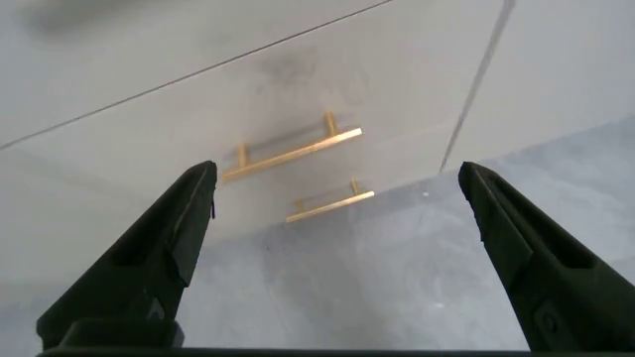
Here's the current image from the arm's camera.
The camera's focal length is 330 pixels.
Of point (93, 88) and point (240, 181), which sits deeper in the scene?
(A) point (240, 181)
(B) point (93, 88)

(A)

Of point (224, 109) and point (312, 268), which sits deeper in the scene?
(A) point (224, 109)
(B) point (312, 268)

(B)

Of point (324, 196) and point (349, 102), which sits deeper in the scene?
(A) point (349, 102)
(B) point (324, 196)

(B)

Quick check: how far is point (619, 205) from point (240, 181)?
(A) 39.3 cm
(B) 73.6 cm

(B)

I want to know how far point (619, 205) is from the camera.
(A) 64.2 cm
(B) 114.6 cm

(A)

